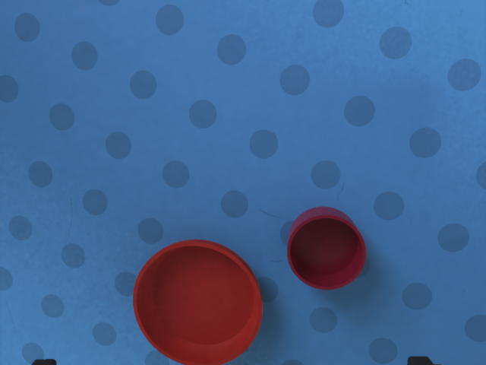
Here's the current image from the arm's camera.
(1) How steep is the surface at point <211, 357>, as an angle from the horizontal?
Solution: 82 deg
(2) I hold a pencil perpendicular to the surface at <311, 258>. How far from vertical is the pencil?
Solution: 0 deg
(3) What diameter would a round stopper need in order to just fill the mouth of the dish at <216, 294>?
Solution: 56 mm
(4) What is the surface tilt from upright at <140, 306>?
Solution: 8 deg
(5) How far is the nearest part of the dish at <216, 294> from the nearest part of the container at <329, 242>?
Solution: 17 mm
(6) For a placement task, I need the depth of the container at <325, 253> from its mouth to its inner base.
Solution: 13 mm
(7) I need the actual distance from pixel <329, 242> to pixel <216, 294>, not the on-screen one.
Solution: 58 mm
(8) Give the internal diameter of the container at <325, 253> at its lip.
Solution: 29 mm
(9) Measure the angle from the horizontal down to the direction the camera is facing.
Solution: 79 deg
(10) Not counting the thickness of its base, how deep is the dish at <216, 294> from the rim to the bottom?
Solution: 10 mm
